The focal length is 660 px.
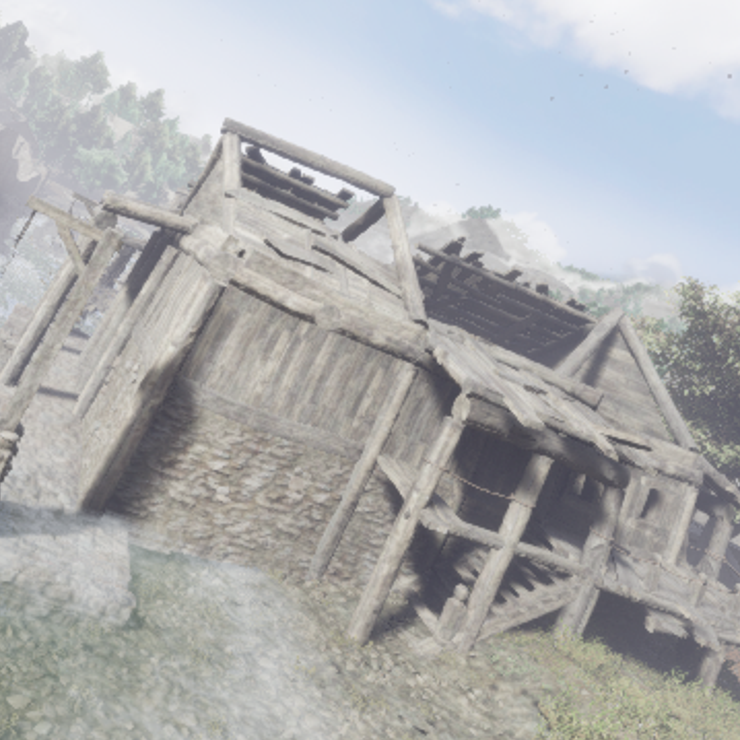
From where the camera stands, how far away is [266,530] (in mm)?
14609

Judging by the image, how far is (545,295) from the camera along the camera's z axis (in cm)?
2222

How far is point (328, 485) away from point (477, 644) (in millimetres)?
4254

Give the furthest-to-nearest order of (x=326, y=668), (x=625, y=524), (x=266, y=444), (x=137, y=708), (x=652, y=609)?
(x=625, y=524)
(x=652, y=609)
(x=266, y=444)
(x=326, y=668)
(x=137, y=708)

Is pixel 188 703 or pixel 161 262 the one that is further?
pixel 161 262

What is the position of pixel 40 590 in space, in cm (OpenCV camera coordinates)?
(-506, 328, 1033)

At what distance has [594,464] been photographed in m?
14.7

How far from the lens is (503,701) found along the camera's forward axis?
13264 millimetres

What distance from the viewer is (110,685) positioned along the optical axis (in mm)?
9629

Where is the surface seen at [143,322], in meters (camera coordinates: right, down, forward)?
(-5.75, -1.25, 16.24)

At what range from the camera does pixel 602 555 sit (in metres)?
15.4

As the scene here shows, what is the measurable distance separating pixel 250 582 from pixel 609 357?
14.0 metres

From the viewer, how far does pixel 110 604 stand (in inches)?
427

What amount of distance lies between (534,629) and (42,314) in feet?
44.1

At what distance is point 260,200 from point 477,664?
10468 mm

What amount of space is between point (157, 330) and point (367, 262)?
5.14 m

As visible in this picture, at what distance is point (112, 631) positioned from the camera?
10.8m

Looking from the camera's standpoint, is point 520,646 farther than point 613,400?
No

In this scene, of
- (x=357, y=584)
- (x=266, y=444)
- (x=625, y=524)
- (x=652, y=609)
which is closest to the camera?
(x=266, y=444)

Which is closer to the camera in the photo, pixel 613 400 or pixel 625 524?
pixel 625 524

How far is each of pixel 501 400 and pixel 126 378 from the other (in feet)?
27.1

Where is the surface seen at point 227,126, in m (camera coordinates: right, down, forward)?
(-3.74, -6.39, 16.24)

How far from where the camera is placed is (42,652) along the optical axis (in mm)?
9609
